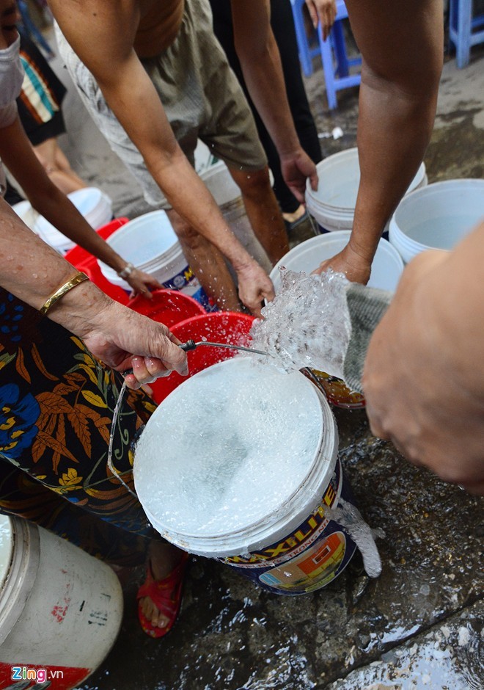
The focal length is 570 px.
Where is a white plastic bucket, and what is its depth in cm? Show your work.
Location: (248, 474)
Edges: (185, 382), (323, 584)
Apparent size = sqrt((323 - 185)^2 + (584 - 382)^2) = 245 px
Physical size: about 34.8 cm
Distance = focal length * physical size / apparent size = 570 * 34.8 / 245 = 81.0 cm
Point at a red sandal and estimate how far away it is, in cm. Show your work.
Location: (163, 597)
Edges: (149, 636), (184, 553)
Apparent size = sqrt((184 - 149)^2 + (636 - 553)^2) = 90 px
Physical size: about 16.2 cm
Distance = focal length * physical size / apparent size = 570 * 16.2 / 90 = 102.6 cm
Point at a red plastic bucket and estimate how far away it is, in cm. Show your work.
Location: (204, 354)
Edges: (152, 391), (243, 313)
Apparent size = sqrt((243 - 152)^2 + (391 - 313)^2) = 120 px
Physical size: about 22.9 cm
Distance = focal length * physical size / apparent size = 570 * 22.9 / 120 = 108.8 cm
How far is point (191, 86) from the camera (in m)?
1.181
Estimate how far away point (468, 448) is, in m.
0.470
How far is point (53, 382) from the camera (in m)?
0.806
